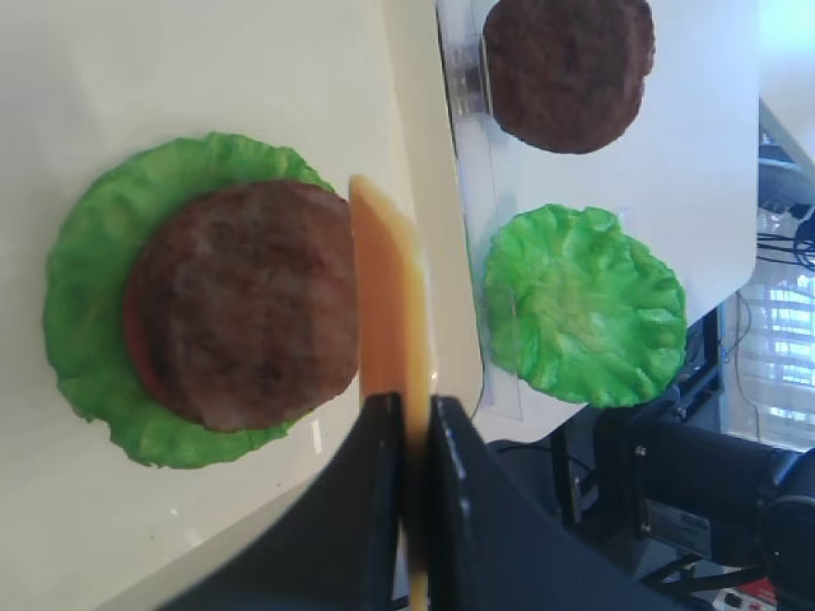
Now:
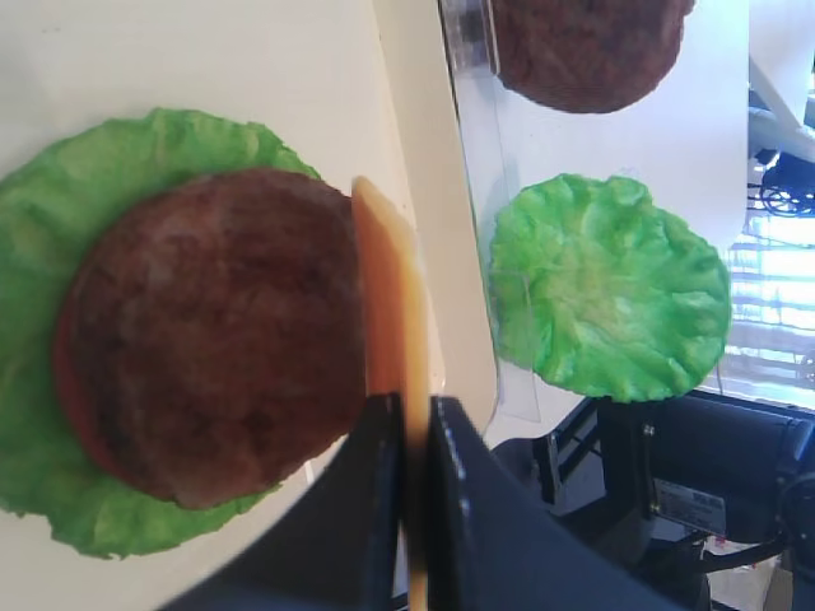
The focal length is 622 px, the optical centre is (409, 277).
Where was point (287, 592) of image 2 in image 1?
on the gripper
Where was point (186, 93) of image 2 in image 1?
[235, 121]
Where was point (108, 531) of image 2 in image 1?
[151, 446]
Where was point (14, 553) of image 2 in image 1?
[78, 460]
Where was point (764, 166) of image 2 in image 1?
[797, 219]
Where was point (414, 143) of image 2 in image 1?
[418, 170]
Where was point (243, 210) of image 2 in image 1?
[270, 208]
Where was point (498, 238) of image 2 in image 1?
[492, 256]
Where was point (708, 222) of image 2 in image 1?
[713, 263]
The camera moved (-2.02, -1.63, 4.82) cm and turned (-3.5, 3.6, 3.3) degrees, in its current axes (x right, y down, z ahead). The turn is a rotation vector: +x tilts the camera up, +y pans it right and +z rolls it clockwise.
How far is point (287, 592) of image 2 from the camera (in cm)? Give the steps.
Same point in image 1: it moves with the camera, so can't triangulate
Depth: about 6.0 cm
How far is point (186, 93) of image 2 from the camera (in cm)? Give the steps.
Same point in image 1: (235, 121)
Lens distortion: small
With the camera's turn undone = (235, 121) rotated by (3.5, -3.6, -3.3) degrees = (178, 88)
Parallax in x = 178 - 186 = -8 px, too small to triangulate
Depth: about 18.9 cm
